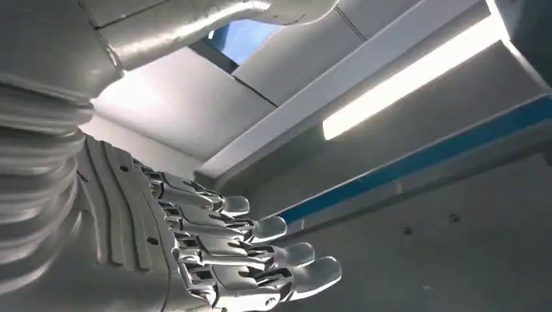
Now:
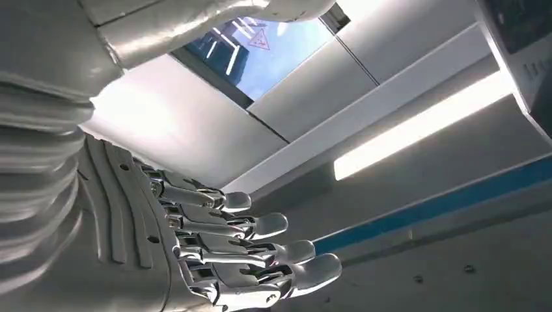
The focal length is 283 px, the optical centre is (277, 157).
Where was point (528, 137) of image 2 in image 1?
[515, 86]
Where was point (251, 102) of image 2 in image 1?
[236, 66]
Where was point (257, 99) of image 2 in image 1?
[242, 63]
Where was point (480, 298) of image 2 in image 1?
[464, 242]
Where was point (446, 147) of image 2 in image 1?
[434, 102]
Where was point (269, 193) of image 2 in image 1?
[260, 158]
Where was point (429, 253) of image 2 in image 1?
[417, 205]
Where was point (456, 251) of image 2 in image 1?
[443, 201]
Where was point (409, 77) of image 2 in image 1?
[397, 30]
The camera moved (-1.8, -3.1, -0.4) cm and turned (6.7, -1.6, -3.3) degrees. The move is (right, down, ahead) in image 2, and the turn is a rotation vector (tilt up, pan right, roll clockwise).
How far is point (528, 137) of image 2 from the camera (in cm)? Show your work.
Same point in image 1: (515, 86)
Lens distortion: small
With the camera's turn undone = (515, 86) rotated by (-6.7, 1.6, 3.3) degrees = (527, 133)
Parallax in y = 133 - 137 = -4 px, too small to triangulate
Depth ≈ 204.7 cm
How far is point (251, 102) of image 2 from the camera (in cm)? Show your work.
Same point in image 1: (236, 66)
Lens distortion: small
With the camera's turn undone = (236, 66) rotated by (-6.7, 1.6, 3.3) degrees = (249, 100)
Parallax in x = 249 - 251 = -2 px, too small to triangulate
Depth ≈ 306.6 cm
